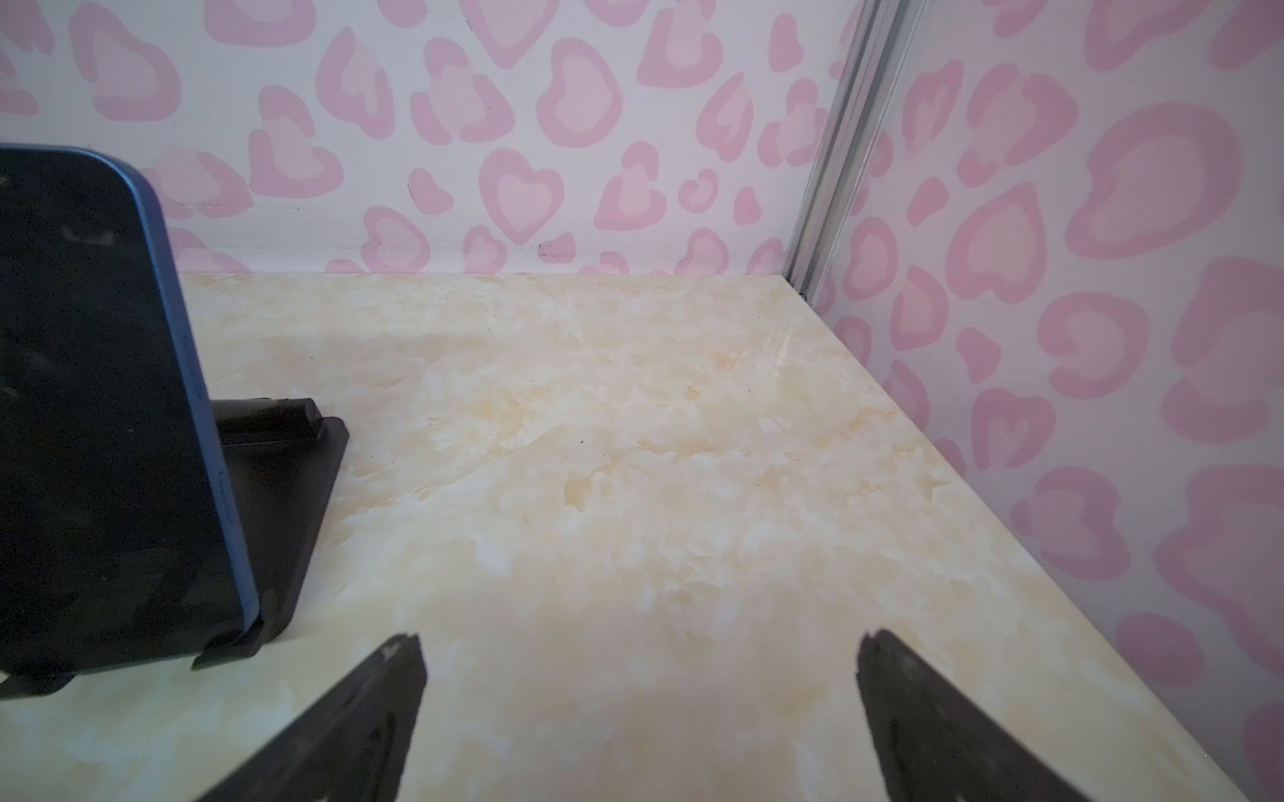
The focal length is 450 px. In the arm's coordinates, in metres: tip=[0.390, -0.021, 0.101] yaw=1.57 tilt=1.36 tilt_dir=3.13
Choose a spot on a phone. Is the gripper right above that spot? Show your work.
Phone: at (127, 577)
Where the gripper would land: (610, 788)
Gap right in the image ~ -0.157 m
Gap up in the image ~ 0.037 m
Image right, in the arm's axes = (cos(yaw), sin(yaw)) = (cos(1.57), sin(1.57)) = (0.001, 1.000)
Image up, in the arm's axes = (-sin(yaw), cos(yaw)) = (-1.000, 0.001)
Move = gap right * image right + gap up * image up = -0.157 * (0.001, 1.000) + 0.037 * (-1.000, 0.001) = (-0.037, -0.157) m
Goal = tip + move = (0.390, -0.021) + (-0.037, -0.157) = (0.353, -0.178) m
Length of the move = sqrt((-0.037)**2 + (-0.157)**2) = 0.161 m
Lined up (within 0.02 m)? 0.161 >= 0.02, so no
